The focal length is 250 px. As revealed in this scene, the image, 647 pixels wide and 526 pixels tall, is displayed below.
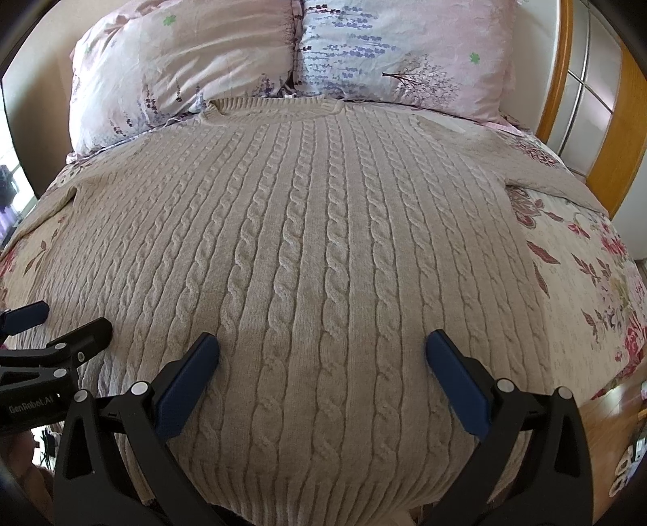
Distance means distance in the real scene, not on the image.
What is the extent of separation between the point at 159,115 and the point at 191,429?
0.470 meters

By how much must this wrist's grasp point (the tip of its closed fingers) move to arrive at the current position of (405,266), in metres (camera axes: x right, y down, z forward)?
(0.045, -0.035, 0.005)

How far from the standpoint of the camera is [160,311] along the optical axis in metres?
0.114

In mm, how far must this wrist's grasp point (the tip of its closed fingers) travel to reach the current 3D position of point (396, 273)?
49

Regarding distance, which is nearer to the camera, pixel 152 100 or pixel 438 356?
pixel 438 356

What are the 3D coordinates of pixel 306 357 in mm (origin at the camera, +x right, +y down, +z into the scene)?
(-8, 41, 104)

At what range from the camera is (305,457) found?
7.7 cm

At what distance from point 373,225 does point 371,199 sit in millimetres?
27

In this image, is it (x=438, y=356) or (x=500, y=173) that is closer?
(x=438, y=356)

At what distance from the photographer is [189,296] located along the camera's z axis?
0.121 meters

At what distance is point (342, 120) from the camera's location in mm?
283

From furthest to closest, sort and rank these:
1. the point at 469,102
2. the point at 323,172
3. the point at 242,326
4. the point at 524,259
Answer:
1. the point at 469,102
2. the point at 323,172
3. the point at 524,259
4. the point at 242,326

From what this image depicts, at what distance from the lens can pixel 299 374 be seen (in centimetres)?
9.9

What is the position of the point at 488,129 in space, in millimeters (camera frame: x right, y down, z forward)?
(308, -249, 341)

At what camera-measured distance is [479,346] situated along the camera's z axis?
103mm

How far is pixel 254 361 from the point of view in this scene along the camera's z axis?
0.102 m

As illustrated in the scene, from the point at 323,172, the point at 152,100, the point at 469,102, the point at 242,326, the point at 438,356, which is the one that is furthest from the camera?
the point at 469,102

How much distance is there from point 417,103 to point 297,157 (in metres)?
0.309

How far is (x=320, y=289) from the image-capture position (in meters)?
0.126

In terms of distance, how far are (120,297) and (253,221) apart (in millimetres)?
105

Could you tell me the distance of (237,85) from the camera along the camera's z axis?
0.303 m

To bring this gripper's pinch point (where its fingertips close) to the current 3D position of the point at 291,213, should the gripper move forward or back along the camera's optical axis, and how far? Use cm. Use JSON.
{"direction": "forward", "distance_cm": 3.3}

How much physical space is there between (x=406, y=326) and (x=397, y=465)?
66 mm

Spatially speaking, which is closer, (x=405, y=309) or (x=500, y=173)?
(x=405, y=309)

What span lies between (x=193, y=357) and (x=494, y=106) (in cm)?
58.0

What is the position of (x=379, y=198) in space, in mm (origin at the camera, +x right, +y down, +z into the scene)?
(40, -47, 172)

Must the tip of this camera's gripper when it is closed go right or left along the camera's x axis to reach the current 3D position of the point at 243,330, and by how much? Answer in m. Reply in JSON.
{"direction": "left", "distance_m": 0.039}
